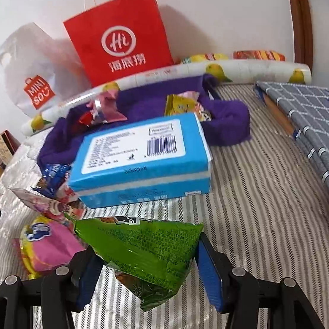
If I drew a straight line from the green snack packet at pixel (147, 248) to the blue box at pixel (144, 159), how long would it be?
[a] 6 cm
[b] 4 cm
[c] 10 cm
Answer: [c] 10 cm
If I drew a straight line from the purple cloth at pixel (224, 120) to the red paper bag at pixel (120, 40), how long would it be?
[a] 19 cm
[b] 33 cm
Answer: [b] 33 cm
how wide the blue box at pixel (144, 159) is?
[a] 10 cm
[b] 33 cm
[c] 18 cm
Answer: [a] 10 cm
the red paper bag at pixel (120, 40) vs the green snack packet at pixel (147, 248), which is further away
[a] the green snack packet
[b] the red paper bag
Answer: [b] the red paper bag
